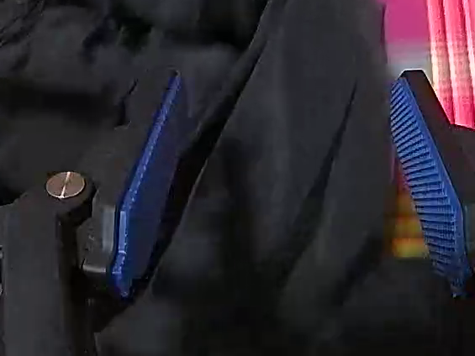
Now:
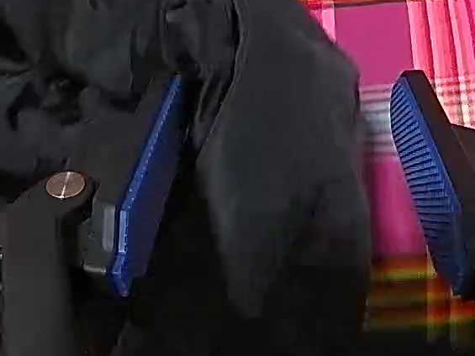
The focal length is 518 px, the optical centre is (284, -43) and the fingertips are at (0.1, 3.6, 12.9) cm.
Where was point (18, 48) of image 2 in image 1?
[87, 0]
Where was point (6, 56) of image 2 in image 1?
[74, 9]
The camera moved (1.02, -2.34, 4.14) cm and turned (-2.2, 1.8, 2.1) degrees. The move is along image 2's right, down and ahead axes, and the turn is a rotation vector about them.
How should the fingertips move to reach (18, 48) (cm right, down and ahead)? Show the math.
Match in image 1: (87, 0)
Lens distortion: too large to triangulate
Estimated depth ≈ 20.5 cm
Right of the camera ≈ -11.8 cm
Down from the camera ≈ 4.0 cm
From the fingertips = (right, down, depth) - fingertips = (-11.8, 4.0, 20.5) - (0.1, 3.6, 12.9) = (-11.9, 0.4, 7.6) cm
Is that point where the fingertips would close? no
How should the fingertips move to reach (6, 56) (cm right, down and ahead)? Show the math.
Match in image 1: (74, 9)
Lens distortion: too large to triangulate
Estimated depth ≈ 21.1 cm
Right of the camera ≈ -12.8 cm
Down from the camera ≈ 4.6 cm
From the fingertips = (right, down, depth) - fingertips = (-12.8, 4.6, 21.1) - (0.1, 3.6, 12.9) = (-12.9, 1.0, 8.2) cm
Is that point where the fingertips would close? no
